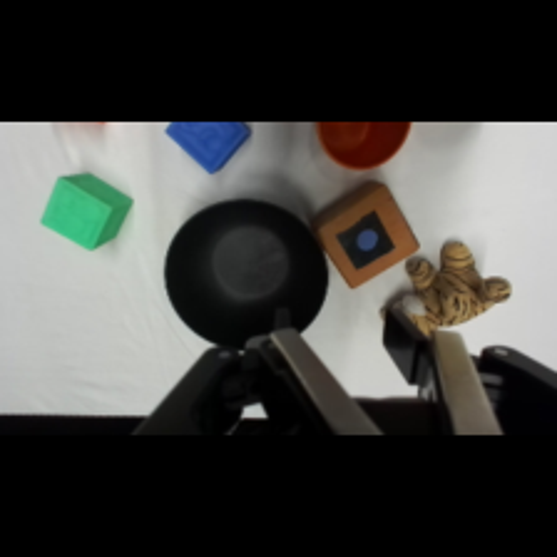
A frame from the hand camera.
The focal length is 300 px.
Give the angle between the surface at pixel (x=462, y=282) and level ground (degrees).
roughly 50°

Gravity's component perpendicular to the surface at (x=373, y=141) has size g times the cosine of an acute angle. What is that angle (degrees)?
roughly 77°

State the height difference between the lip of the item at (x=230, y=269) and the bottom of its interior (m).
roughly 0.06m

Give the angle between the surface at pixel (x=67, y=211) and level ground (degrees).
roughly 2°

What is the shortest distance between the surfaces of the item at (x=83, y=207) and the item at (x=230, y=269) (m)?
roughly 0.07m

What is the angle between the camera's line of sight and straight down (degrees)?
roughly 20°

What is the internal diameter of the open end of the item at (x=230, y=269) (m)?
roughly 0.17m

